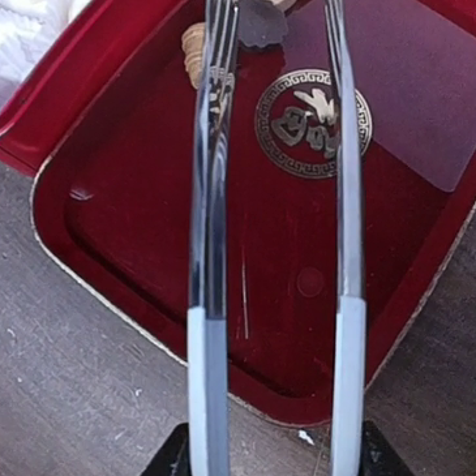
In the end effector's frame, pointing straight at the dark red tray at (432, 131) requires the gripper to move up.
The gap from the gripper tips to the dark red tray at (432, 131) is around 16.4 cm.
